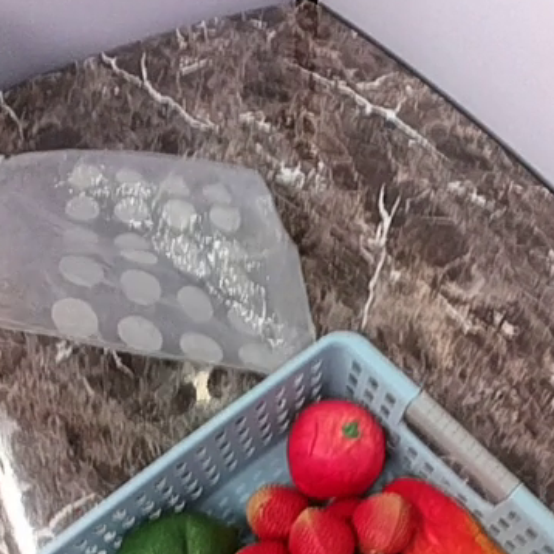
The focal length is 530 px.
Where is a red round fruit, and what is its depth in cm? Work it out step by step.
Location: (335, 438)
Endpoints: (288, 450), (384, 450)
Apparent size = 384 - 288 = 96 px
Real size: about 5.8 cm
Depth = focal length * real size / apparent size = 530 * 5.8 / 96 = 32.0 cm
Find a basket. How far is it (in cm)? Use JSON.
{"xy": [231, 455], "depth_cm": 32.4}
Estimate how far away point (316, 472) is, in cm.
30.9
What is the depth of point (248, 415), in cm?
30.8
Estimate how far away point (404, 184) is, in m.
0.53
